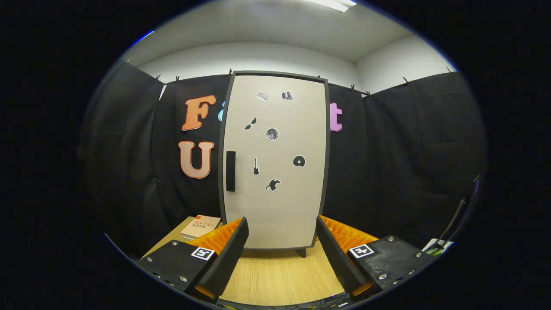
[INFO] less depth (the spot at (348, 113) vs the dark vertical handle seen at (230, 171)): dark vertical handle seen at (230, 171)
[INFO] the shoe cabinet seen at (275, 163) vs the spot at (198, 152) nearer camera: shoe cabinet seen at (275, 163)
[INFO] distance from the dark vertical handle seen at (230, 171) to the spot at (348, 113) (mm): 1109
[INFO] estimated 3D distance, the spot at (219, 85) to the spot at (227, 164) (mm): 843
